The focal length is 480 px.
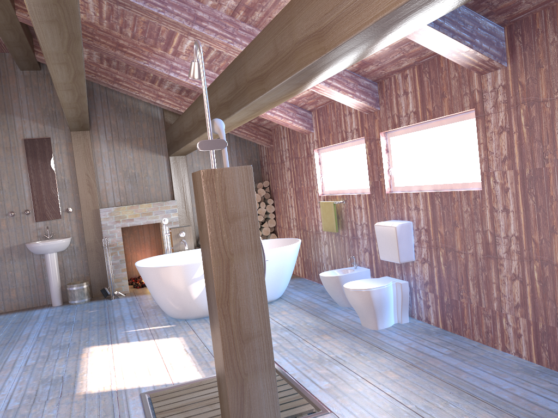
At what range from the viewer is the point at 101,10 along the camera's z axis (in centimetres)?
473

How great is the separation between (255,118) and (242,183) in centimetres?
486

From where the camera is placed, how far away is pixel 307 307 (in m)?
5.27

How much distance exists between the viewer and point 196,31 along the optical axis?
13.1 feet

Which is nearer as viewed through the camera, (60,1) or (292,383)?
(60,1)

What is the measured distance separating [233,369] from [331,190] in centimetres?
378

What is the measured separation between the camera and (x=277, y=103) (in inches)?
143

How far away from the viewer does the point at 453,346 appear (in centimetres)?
366

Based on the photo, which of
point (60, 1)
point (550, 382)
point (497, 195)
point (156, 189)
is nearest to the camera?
point (60, 1)

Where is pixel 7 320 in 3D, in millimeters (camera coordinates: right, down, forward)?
(-3523, 1448, 6279)

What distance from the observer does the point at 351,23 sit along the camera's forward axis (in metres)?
2.13

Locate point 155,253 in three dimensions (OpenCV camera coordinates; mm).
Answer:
(-2222, 809, 8700)

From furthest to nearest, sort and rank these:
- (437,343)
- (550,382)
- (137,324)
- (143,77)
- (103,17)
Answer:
(143,77)
(137,324)
(103,17)
(437,343)
(550,382)

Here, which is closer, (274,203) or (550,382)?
(550,382)

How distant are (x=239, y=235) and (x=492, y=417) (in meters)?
1.68

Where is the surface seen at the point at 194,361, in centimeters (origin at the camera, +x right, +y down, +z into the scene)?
(-70, 125, 397)

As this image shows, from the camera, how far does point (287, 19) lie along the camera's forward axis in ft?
9.07

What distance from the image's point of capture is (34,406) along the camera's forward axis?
3415 mm

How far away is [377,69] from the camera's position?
4.25 m

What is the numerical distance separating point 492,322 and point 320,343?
1360 millimetres

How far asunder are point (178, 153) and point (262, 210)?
1.59 meters

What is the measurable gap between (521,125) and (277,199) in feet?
15.7

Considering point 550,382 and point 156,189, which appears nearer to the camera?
point 550,382
